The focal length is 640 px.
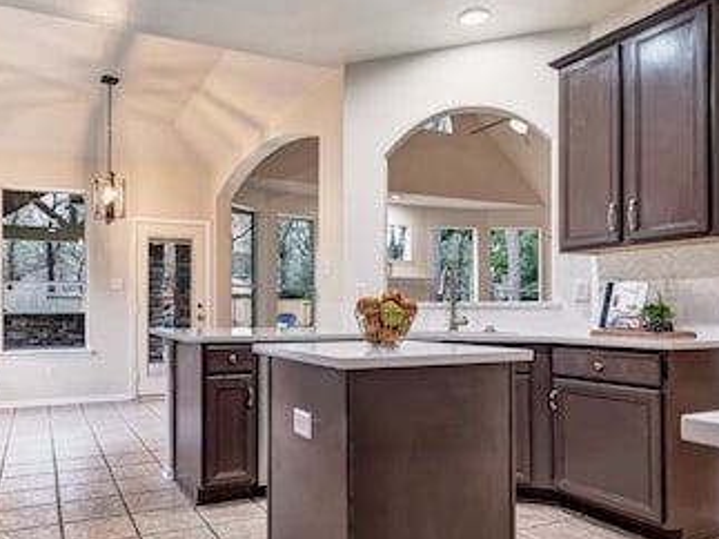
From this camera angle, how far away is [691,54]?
308cm

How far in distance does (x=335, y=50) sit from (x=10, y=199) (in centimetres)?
410

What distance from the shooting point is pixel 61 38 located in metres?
4.77

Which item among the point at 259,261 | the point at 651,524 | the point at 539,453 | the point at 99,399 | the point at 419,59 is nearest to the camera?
the point at 651,524

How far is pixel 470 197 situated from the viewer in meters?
8.53

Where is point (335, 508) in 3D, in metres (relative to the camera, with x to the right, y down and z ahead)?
(-0.08, 0.70, 1.83)

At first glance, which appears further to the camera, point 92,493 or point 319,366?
point 92,493

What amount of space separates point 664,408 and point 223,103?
15.1 ft

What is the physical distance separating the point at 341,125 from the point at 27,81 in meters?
2.92

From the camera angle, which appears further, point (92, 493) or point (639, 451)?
point (92, 493)

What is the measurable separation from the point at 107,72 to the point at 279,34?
7.16ft

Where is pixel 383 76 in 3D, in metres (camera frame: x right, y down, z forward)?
(0.15, -1.32, 4.55)

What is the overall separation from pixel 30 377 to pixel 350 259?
13.0 ft

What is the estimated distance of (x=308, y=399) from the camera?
199 centimetres

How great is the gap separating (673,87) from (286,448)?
2433 millimetres

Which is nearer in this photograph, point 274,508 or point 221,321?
point 274,508

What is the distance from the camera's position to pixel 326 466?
1882 mm

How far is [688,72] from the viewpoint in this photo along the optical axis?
3.09 m

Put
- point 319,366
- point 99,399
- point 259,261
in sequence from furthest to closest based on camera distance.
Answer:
1. point 259,261
2. point 99,399
3. point 319,366

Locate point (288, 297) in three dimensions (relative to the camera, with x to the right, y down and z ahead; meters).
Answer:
(-0.99, 0.39, 8.54)

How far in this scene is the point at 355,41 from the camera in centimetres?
421

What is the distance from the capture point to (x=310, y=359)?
194cm

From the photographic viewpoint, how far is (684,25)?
10.2ft
